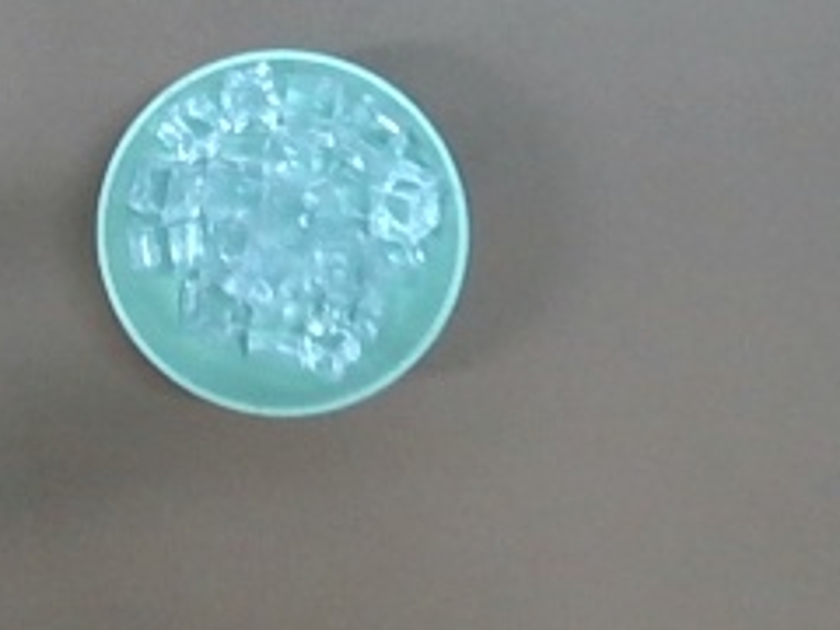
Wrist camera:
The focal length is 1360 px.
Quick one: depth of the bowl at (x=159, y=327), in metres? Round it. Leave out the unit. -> 0.50
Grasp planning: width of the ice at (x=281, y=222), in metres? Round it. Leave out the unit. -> 0.11
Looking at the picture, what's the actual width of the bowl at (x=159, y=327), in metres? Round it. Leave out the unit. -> 0.14
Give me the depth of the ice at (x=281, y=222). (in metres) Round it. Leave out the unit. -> 0.51
